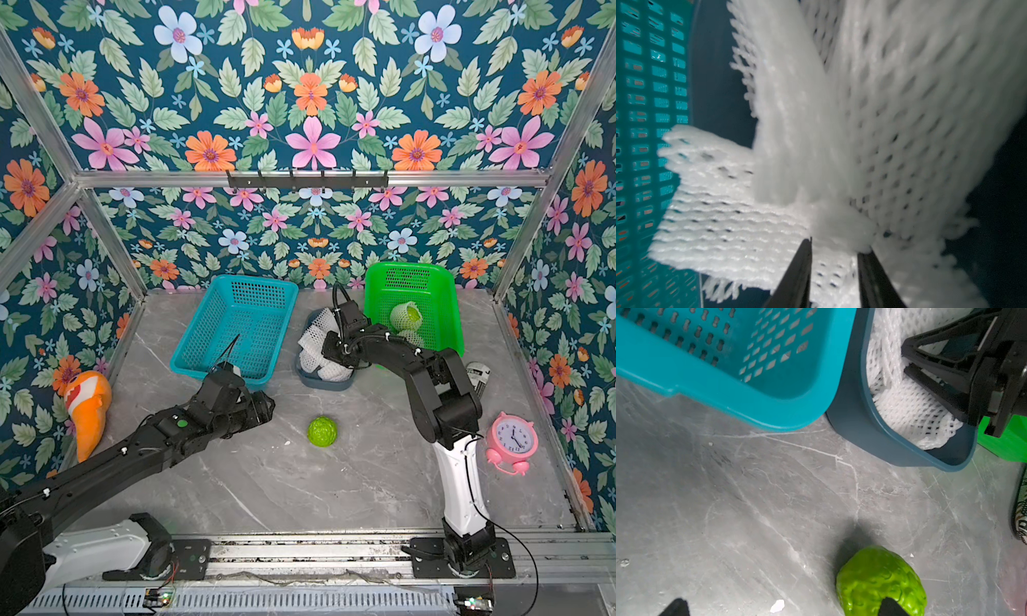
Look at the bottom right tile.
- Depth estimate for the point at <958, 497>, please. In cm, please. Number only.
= 37.4
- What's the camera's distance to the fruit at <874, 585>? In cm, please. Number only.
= 19.8
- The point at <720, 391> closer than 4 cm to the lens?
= No
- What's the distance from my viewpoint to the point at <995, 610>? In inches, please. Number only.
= 16.0
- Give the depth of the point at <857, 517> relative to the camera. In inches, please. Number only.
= 10.2
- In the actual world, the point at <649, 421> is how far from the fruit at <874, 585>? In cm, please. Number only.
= 20.4
